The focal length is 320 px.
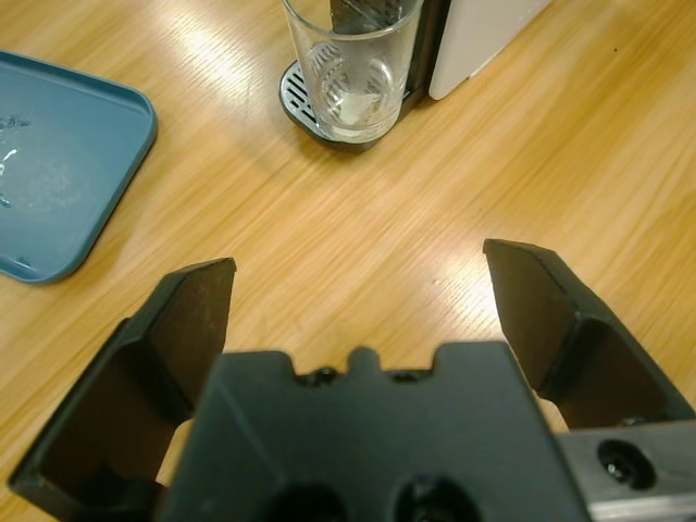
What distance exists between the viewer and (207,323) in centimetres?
9.8

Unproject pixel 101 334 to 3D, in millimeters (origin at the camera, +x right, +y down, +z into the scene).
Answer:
(-180, 37, 227)

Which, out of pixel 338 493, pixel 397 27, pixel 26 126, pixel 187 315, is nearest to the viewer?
pixel 338 493

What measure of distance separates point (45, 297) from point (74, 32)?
25.2 centimetres

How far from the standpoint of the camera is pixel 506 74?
274mm

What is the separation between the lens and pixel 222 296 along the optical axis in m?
0.108

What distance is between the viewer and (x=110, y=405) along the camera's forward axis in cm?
6.6

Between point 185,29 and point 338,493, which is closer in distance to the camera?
point 338,493

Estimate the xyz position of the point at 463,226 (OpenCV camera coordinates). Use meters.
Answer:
(0.082, -0.042, 0.245)

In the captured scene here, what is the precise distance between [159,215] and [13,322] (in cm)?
12.9

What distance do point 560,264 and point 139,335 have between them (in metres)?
0.106

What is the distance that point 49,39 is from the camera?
0.936 feet

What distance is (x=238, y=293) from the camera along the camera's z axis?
0.234 m

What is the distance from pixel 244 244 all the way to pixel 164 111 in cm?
13.8

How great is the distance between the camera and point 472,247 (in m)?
0.241

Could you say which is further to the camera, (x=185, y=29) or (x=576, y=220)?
(x=185, y=29)

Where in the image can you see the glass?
[349,65]

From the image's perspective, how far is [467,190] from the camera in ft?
0.823
